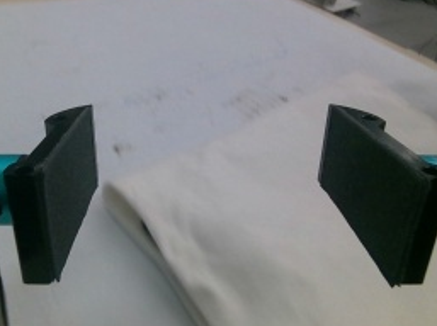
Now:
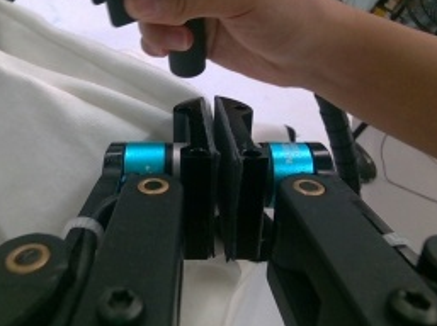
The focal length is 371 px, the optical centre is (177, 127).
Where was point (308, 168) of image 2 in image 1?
on the gripper
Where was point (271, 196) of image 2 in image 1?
on the gripper
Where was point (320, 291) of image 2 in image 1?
on the gripper
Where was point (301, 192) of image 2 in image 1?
on the gripper
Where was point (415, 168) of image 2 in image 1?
out of view
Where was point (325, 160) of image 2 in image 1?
on the gripper
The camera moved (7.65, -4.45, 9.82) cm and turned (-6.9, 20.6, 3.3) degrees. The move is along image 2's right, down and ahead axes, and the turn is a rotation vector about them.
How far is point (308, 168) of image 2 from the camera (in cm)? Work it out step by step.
Match in image 1: it moves with the camera, so can't triangulate
Depth ≈ 8.6 cm
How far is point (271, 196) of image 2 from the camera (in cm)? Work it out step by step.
Match in image 1: it moves with the camera, so can't triangulate
Depth ≈ 8.7 cm
